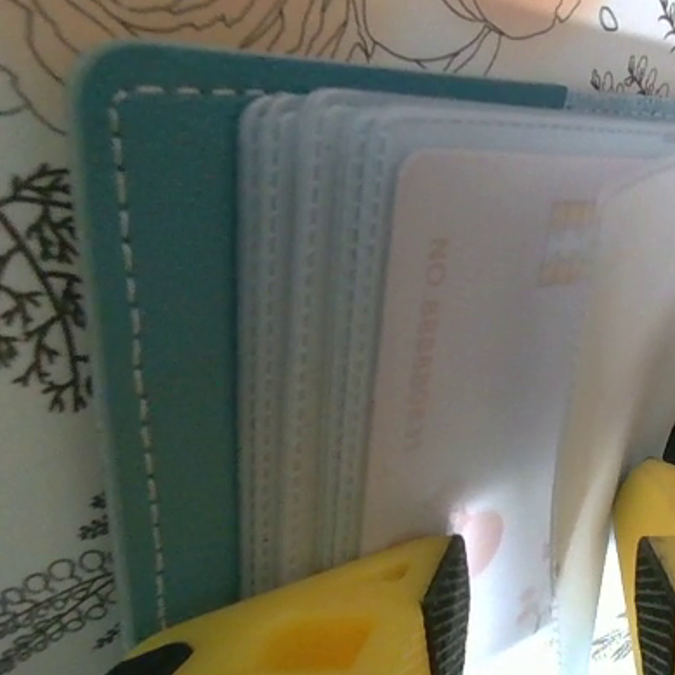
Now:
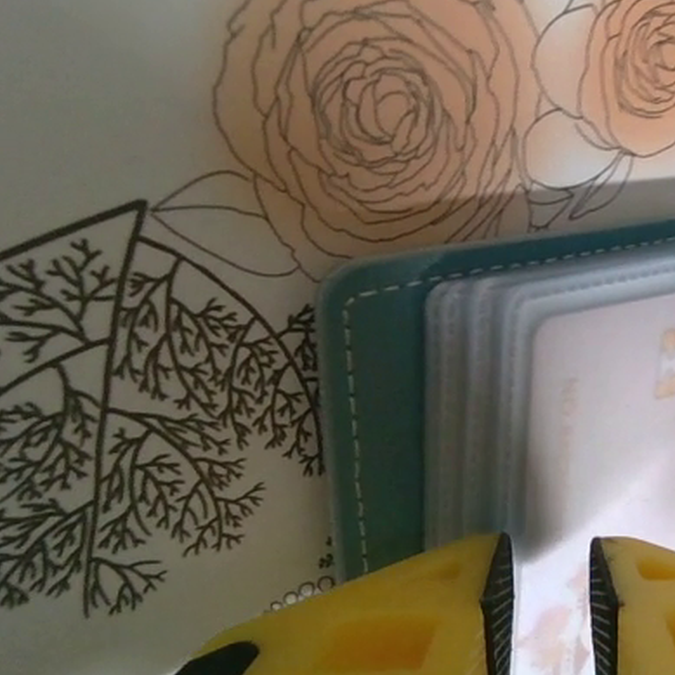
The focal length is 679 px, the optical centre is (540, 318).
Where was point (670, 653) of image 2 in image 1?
on the gripper
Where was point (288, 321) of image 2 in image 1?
[13, 186]
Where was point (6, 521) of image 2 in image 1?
out of view
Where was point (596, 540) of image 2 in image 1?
moved
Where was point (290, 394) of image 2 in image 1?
[21, 294]
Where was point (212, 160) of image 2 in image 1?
out of view
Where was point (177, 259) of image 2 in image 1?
out of view
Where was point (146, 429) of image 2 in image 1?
out of view
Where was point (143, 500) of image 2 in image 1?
out of view
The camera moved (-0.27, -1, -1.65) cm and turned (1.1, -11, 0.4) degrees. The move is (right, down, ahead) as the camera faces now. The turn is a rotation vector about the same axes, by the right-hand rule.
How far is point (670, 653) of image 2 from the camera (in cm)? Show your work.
Match in image 1: it moves with the camera, so can't triangulate
Estimated depth ≈ 6.1 cm
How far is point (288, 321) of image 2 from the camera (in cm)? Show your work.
Match in image 1: (13, 186)
Lens distortion: too large to triangulate
Estimated depth ≈ 8.0 cm
